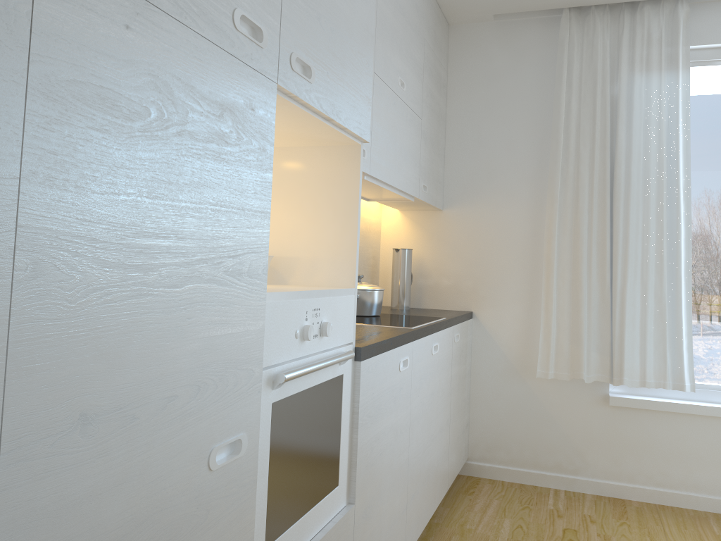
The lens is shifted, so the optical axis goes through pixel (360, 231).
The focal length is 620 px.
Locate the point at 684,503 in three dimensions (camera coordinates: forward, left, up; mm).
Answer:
(3254, -1689, -1420)

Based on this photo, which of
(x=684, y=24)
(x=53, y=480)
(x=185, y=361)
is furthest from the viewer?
(x=684, y=24)

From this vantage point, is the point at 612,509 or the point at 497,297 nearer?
the point at 612,509

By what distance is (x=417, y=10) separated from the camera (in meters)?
3.14

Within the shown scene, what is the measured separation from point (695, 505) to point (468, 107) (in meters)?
2.49

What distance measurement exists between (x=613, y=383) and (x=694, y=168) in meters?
1.26

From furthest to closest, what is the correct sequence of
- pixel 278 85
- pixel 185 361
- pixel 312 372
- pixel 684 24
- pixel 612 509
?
pixel 684 24
pixel 612 509
pixel 312 372
pixel 278 85
pixel 185 361

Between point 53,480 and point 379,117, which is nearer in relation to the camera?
point 53,480

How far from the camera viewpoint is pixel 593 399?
3.44 m

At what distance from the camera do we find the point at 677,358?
10.6ft

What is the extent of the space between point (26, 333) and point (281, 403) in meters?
0.74

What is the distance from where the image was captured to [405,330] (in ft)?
7.84

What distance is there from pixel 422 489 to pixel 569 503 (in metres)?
1.14

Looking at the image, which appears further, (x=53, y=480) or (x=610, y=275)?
(x=610, y=275)

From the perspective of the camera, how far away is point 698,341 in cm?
337

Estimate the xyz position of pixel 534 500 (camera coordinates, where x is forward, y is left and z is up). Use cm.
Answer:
(327, -91, -141)

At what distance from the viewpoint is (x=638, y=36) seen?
343 centimetres

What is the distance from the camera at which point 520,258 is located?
11.9 ft

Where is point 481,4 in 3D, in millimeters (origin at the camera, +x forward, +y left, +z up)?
(3546, -691, 1289)

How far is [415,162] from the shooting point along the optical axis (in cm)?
314

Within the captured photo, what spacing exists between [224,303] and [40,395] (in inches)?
15.9

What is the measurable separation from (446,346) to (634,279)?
1.15 m

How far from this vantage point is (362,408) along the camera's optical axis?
1.83 metres
